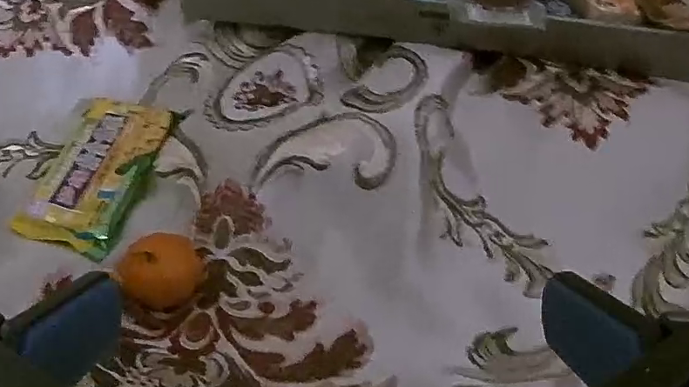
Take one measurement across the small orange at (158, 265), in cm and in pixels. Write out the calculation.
True size ≈ 3.8 cm
Edges: (142, 236), (181, 307)
Size in pixels = √((181 - 142)² + (307 - 236)²) = 81 px
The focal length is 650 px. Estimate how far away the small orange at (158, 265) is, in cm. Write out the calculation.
Distance = focal length · true size / size in pixels = 650 · 3.8 / 81 = 30.5 cm
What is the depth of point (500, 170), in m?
0.347
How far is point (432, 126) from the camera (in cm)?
35.0
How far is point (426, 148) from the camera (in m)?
0.344
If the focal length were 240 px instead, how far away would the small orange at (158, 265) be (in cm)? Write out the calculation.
Distance = focal length · true size / size in pixels = 240 · 3.8 / 81 = 11.3 cm
